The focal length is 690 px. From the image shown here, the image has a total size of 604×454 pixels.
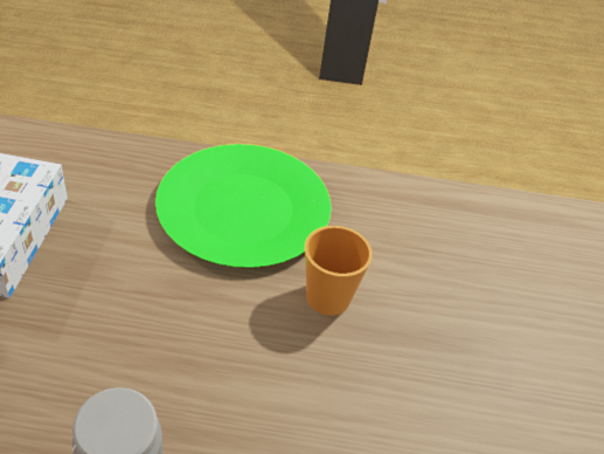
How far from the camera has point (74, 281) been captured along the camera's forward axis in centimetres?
71.3

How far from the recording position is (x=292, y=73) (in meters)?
2.303

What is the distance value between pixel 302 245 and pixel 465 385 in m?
0.221

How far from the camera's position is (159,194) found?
0.794m

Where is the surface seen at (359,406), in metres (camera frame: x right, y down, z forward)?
(0.052, 0.166, 0.652)

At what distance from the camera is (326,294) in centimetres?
68.9

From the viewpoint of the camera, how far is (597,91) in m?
2.400

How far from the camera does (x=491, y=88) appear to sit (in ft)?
7.720

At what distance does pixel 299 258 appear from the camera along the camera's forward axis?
77.1cm

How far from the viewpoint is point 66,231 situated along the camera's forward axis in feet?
2.495

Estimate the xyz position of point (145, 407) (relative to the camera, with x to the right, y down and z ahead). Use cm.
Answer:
(-10.7, 12.3, 46.5)

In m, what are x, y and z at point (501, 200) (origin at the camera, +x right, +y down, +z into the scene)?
(0.246, -0.033, 0.874)

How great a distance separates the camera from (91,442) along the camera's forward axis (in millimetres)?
443
